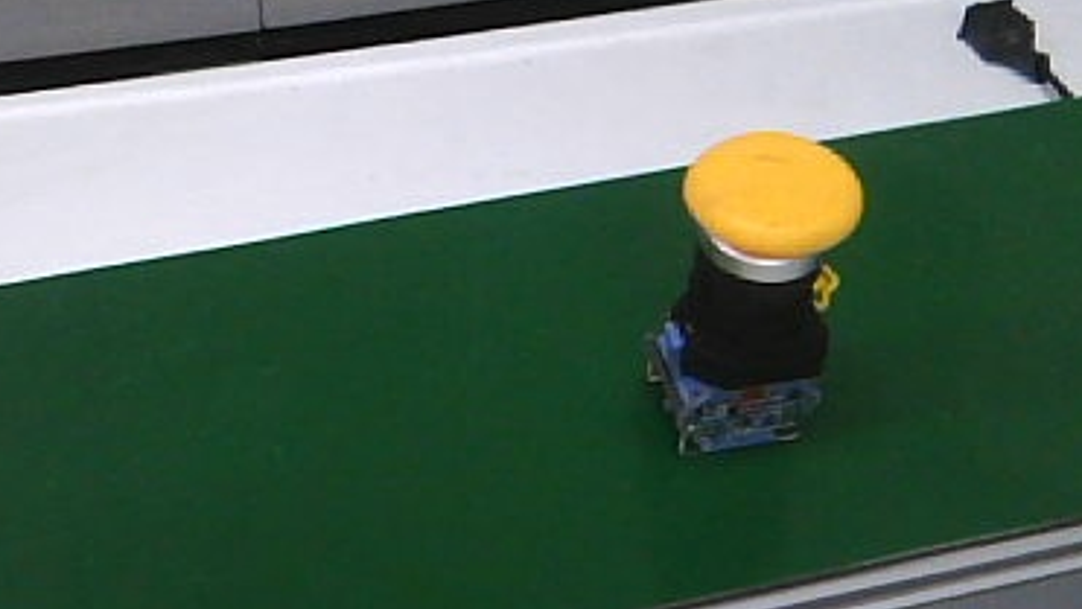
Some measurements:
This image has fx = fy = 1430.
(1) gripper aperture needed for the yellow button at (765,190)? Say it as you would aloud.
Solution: Thirty-nine millimetres
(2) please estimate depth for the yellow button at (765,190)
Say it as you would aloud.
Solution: Three hundred twenty-three millimetres
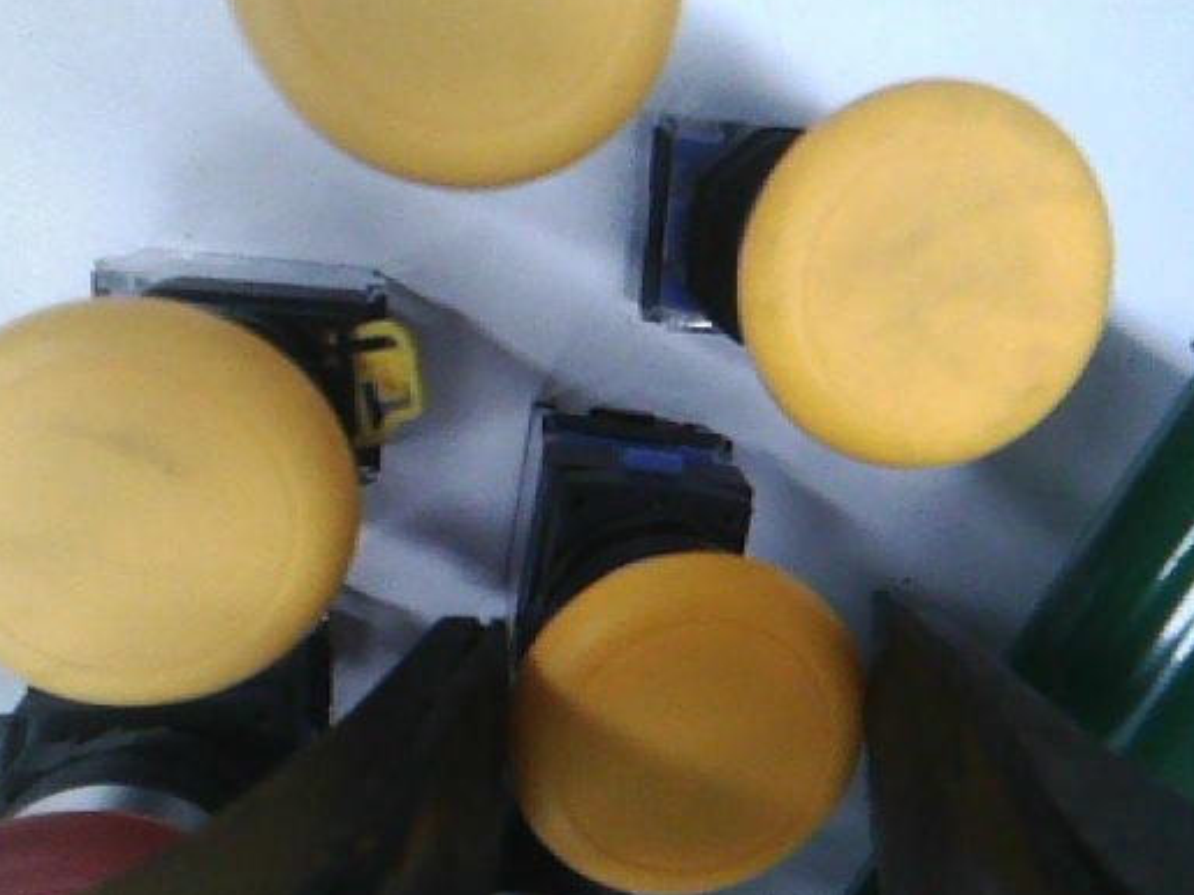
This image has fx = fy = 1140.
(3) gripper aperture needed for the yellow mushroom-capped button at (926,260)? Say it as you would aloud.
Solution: Thirty-seven millimetres
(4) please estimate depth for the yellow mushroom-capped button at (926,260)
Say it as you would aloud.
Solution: One hundred ten millimetres
